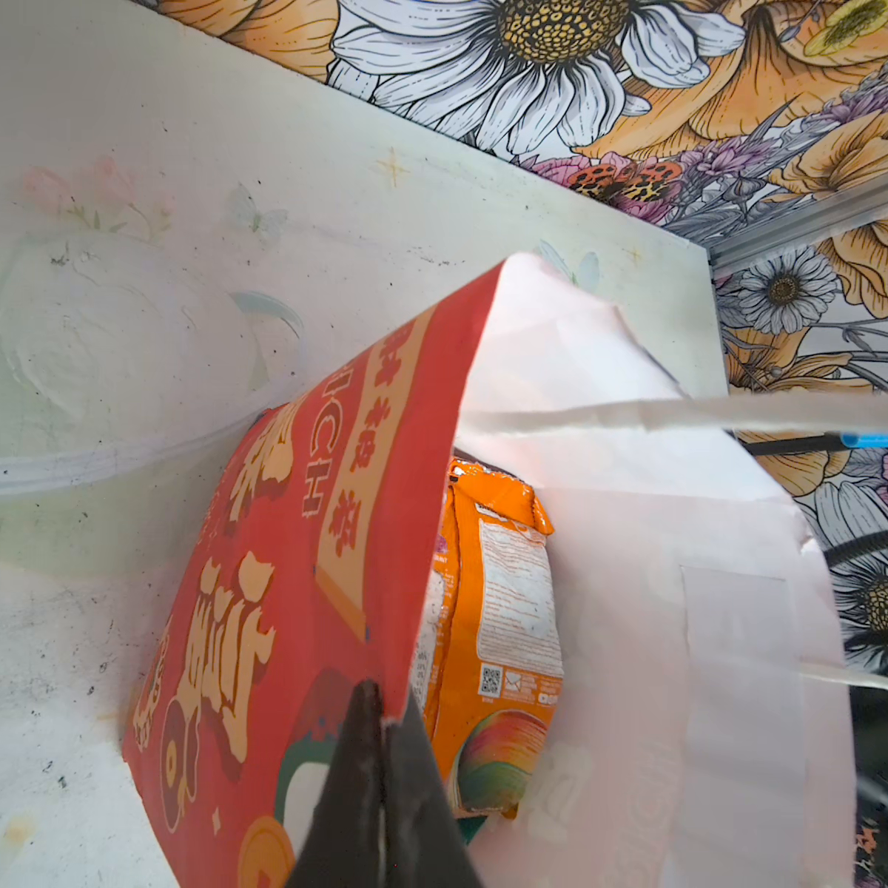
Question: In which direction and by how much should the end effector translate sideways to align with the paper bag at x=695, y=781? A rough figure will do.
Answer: Right 0.13 m.

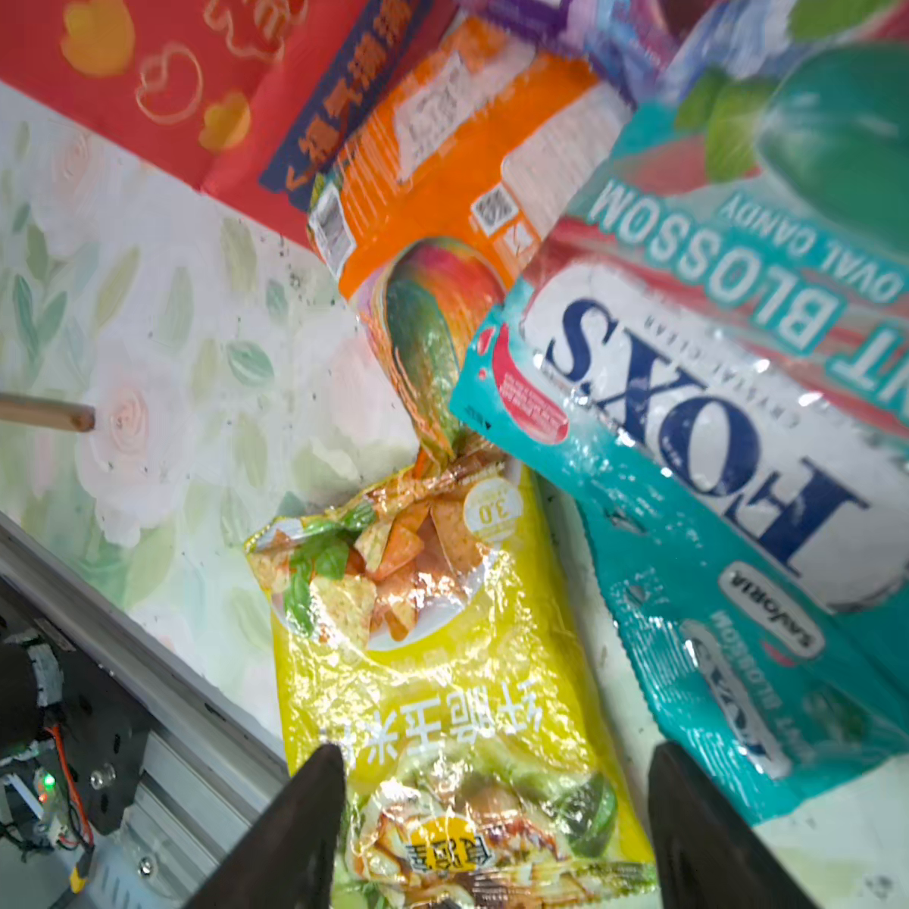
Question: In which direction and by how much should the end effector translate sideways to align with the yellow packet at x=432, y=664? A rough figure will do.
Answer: Left 0.02 m.

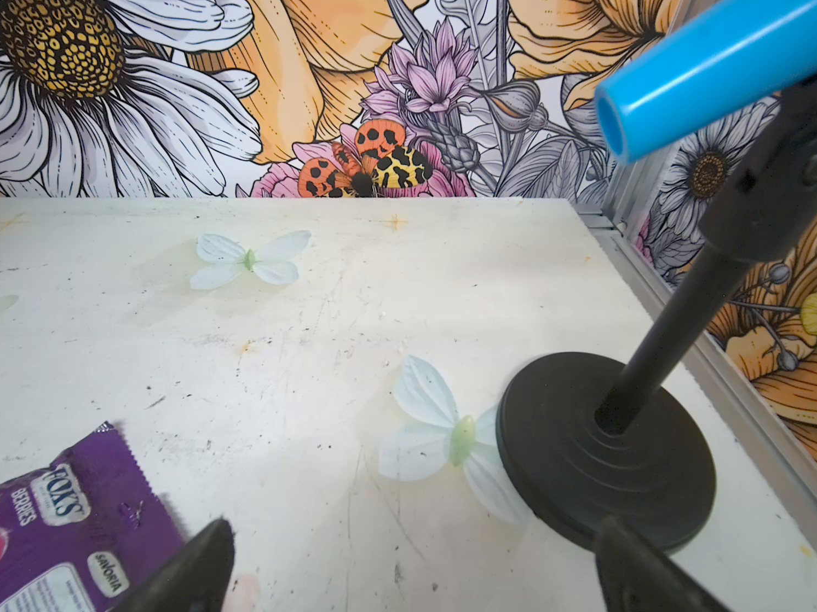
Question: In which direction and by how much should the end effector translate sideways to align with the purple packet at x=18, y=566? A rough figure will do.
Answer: Left 0.16 m.

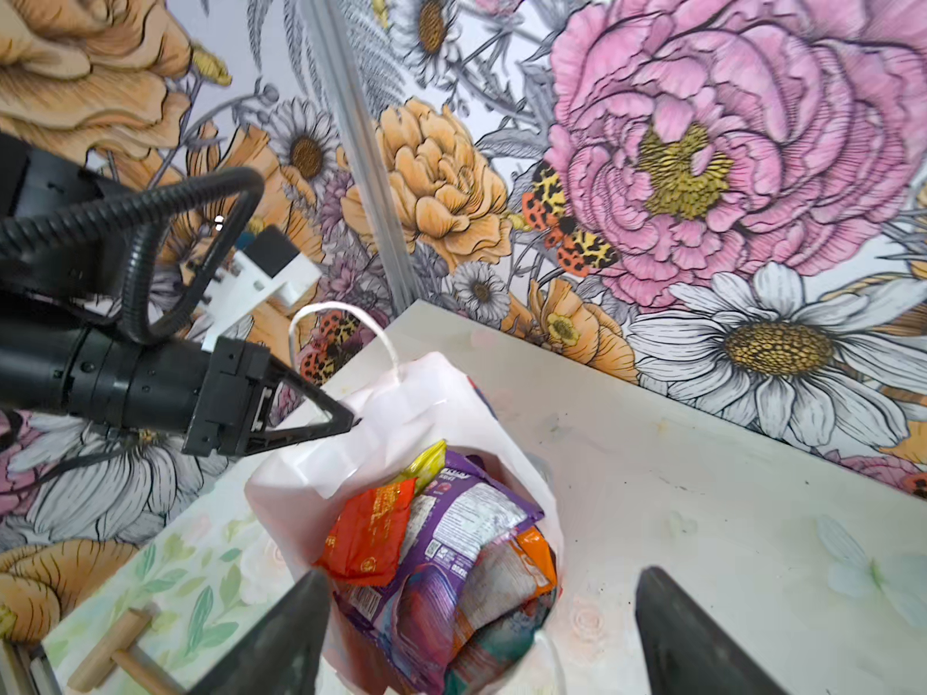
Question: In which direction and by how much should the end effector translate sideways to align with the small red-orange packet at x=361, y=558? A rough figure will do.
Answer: Left 0.09 m.

